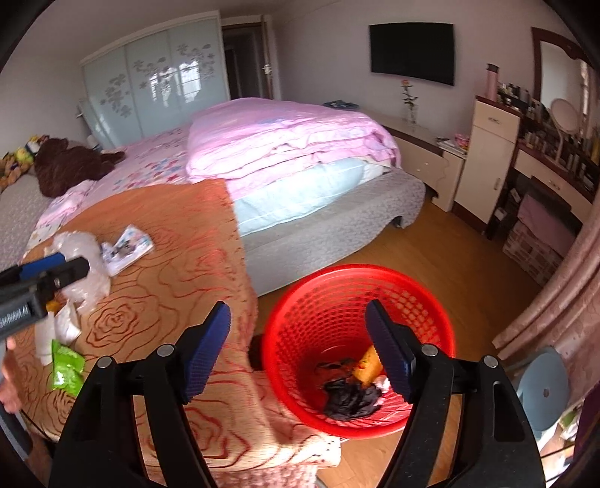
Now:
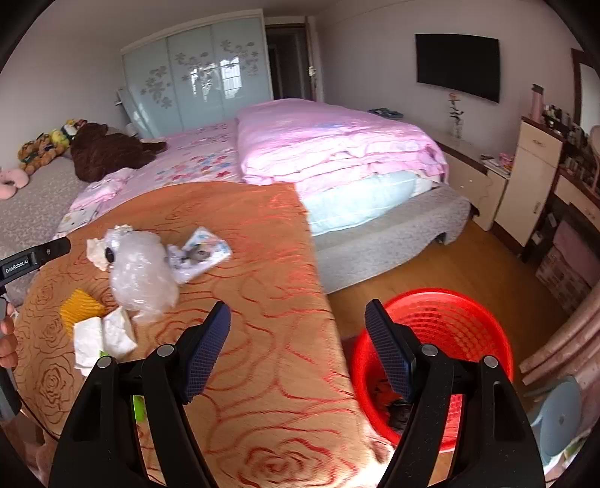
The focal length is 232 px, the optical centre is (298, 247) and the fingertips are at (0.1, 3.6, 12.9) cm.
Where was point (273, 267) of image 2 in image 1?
[186, 254]
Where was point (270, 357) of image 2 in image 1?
[173, 332]
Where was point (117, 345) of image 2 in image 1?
[65, 334]
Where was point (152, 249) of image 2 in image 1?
[88, 246]
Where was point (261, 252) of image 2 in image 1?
[179, 242]
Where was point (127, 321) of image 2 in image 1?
[73, 312]
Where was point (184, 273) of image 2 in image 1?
[114, 266]
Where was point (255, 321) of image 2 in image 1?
[166, 301]
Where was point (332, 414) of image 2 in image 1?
[224, 386]
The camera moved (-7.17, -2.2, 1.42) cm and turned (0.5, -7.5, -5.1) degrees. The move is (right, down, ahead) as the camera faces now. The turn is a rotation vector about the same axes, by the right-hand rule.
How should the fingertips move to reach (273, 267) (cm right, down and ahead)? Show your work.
Match in image 1: (186, 254)
Lens distortion: too large to triangulate
Estimated depth ≈ 25.7 cm
Right of the camera = (x − centre x) × depth ÷ focal length = (273 − 298) × 25.7 ÷ 232 = -2.8 cm
Down from the camera = (y − centre y) × depth ÷ focal length = (267 − 247) × 25.7 ÷ 232 = 2.2 cm
From the fingertips = (right, down, depth) − fingertips = (-2.8, 2.2, 25.7) − (0.1, 3.6, 12.9) = (-2.9, -1.4, 12.8) cm
Is that point where the fingertips would close? no
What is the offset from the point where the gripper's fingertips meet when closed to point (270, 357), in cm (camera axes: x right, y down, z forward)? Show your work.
Match in image 1: (173, 332)
Lens distortion: too large to triangulate
Estimated depth ≈ 17.7 cm
Right of the camera ≈ -2.3 cm
Down from the camera ≈ 9.2 cm
From the fingertips = (right, down, depth) − fingertips = (-2.3, 9.2, 17.7) − (0.1, 3.6, 12.9) = (-2.4, 5.6, 4.8) cm
Is that point where the fingertips would close? no
